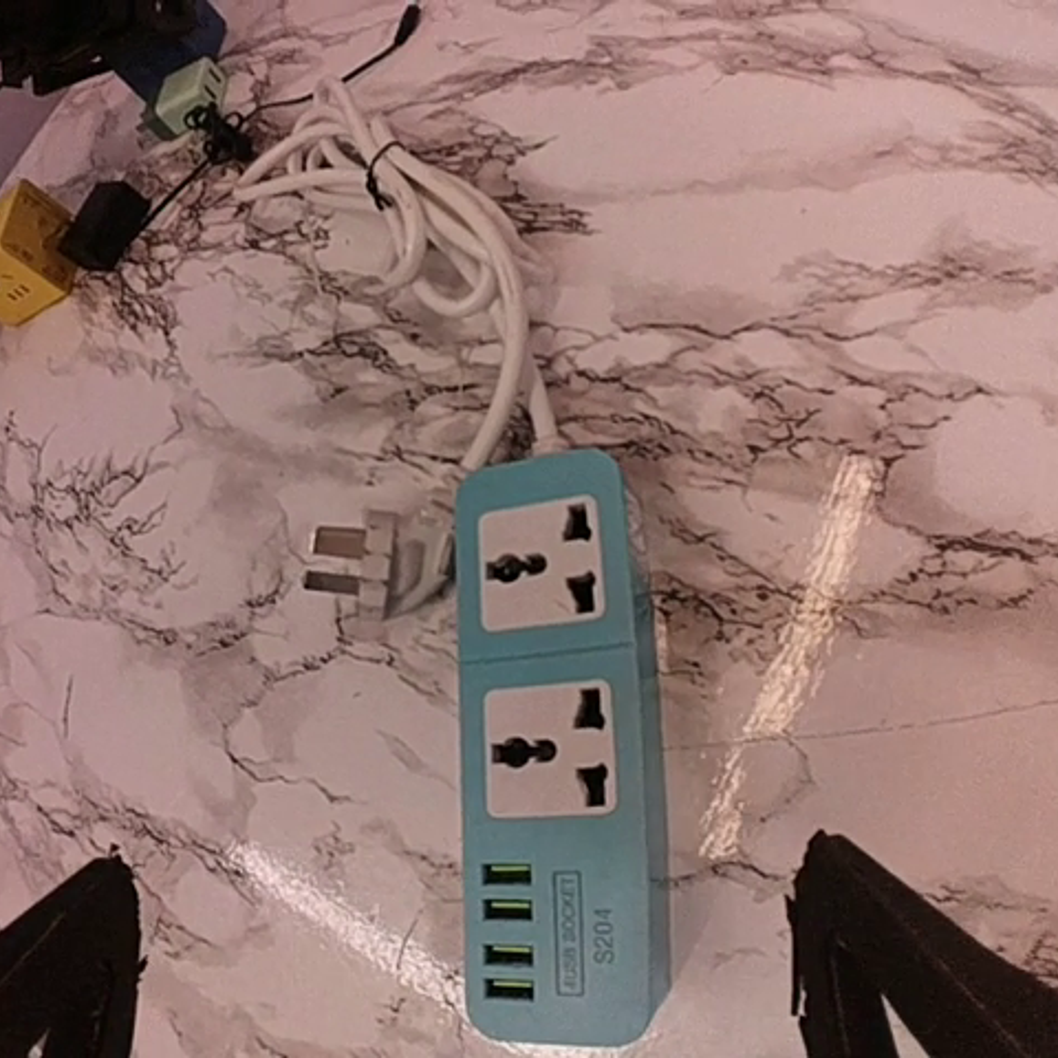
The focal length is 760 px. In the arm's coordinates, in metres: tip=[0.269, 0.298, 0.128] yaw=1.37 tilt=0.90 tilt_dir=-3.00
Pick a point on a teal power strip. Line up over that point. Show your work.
Teal power strip: pixel (558, 728)
Going straight down, the gripper lands at: (601, 859)
Error right in the picture: about -0.010 m
Error up in the picture: about 0.034 m
Picture right, in the arm's axes = (cos(yaw), sin(yaw)) = (cos(1.37), sin(1.37)) = (0.199, 0.980)
Picture up, in the arm's axes = (-sin(yaw), cos(yaw)) = (-0.980, 0.199)
Move = error right * picture right + error up * picture up = -0.010 * (0.199, 0.980) + 0.034 * (-0.980, 0.199) = (-0.035, -0.003) m
New position = tip + move = (0.269, 0.298) + (-0.035, -0.003) = (0.234, 0.295) m
Length of the move = sqrt((-0.035)^2 + (-0.003)^2) = 0.035 m
Lined up before moving (within 0.02 m)? 0.035 >= 0.02, so no
